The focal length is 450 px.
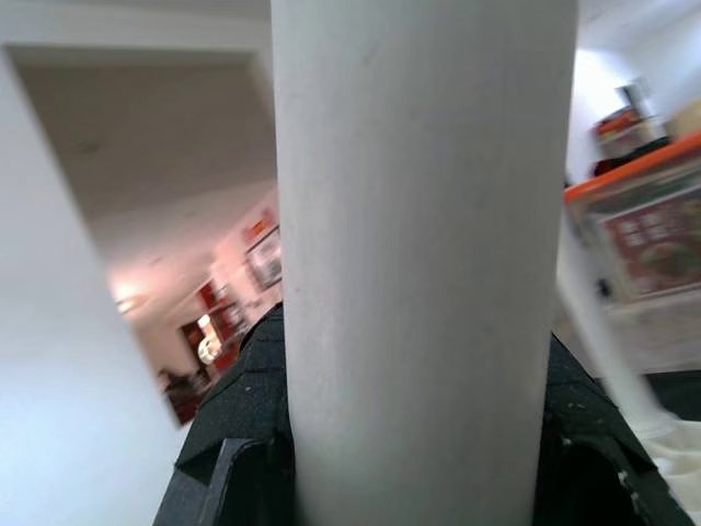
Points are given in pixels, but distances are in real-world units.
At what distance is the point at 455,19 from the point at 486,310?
0.110ft

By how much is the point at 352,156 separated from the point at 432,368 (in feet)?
0.087

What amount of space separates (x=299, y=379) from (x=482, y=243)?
1.13 inches

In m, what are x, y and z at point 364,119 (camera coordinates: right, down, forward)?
(0.001, -0.016, 0.051)

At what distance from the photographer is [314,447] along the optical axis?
57 mm

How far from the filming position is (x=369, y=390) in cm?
5.3

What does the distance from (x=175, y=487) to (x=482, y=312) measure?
0.140ft

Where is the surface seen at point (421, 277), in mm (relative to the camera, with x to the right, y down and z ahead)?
(8, 2, 51)

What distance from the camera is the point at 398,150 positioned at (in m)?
0.050

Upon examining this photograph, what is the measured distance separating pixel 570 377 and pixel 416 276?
0.033m

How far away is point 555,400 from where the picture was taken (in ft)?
0.203

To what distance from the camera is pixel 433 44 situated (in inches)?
1.95

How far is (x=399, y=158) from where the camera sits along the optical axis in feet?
0.165

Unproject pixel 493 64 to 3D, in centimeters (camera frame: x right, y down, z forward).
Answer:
(1.7, -2.3, 5.2)

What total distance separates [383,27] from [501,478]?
57 millimetres

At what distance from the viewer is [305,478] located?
59 millimetres

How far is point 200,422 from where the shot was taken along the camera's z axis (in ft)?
0.200

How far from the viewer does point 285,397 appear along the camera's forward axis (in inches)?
2.45
